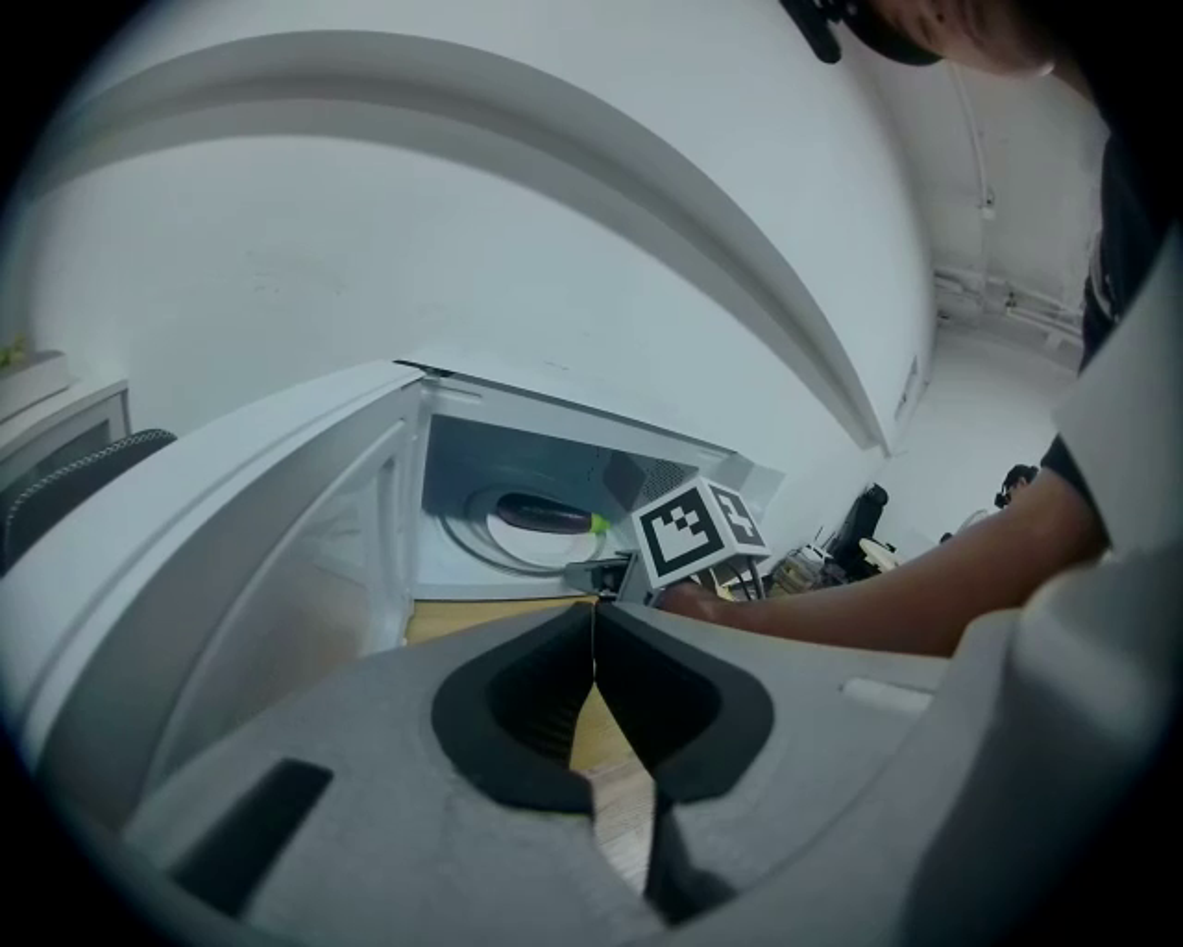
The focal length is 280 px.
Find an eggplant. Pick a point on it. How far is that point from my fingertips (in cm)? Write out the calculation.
Where the fingertips would meet: at (611, 597), depth ≈ 11.0 cm
Eggplant: at (540, 511), depth ≈ 39.5 cm
Forward = object depth - fingertip depth = 39.5 - 11.0 = 28.5 cm
Right of the fingertips ≈ -8.2 cm
Down from the fingertips ≈ 0.8 cm
Distance = sqrt(forward^2 + right^2 + down^2) = sqrt(28.5^2 + (-8.2)^2 + 0.8^2) = 29.7 cm
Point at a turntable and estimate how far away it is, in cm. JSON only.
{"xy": [485, 541], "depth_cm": 34.0}
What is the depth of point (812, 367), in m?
1.025
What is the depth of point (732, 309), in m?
0.739
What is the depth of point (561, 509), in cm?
40.9
